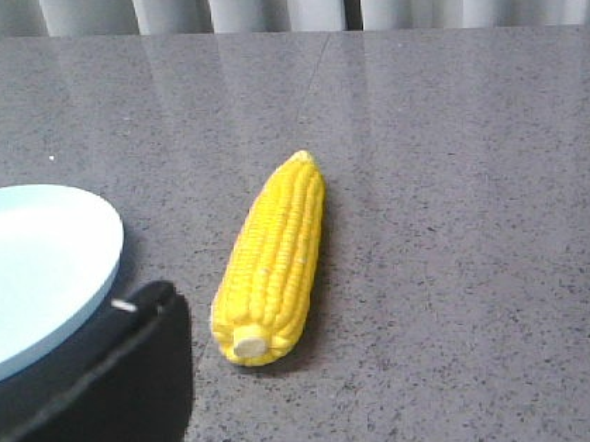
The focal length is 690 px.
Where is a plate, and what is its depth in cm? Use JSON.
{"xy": [26, 270], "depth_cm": 44.6}
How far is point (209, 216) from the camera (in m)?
0.493
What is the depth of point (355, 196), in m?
0.505
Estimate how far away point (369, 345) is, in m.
0.382
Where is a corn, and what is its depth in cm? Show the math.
Location: (273, 258)
Edges: (235, 245), (316, 272)
Size in pixels = sqrt((316 - 235)**2 + (272 - 245)**2) = 85 px
Physical size ~ 4.9 cm
Distance = focal length * physical size / size in pixels = 690 * 4.9 / 85 = 39.8 cm
